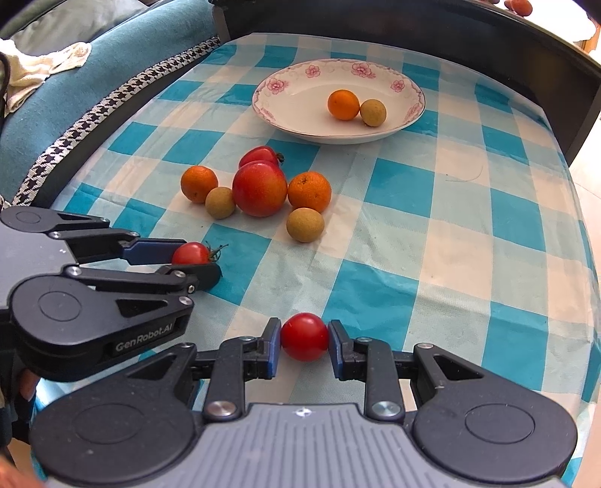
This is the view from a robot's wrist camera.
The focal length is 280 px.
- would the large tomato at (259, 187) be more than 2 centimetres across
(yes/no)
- yes
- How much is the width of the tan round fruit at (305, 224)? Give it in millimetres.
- approximately 26 millimetres
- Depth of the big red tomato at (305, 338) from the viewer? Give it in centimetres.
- approximately 13.1 centimetres
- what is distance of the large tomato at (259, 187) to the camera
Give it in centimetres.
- approximately 19.4 centimetres
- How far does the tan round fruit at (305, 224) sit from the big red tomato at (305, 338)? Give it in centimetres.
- approximately 8.6 centimetres
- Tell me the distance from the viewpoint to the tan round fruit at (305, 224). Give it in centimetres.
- approximately 19.1 centimetres
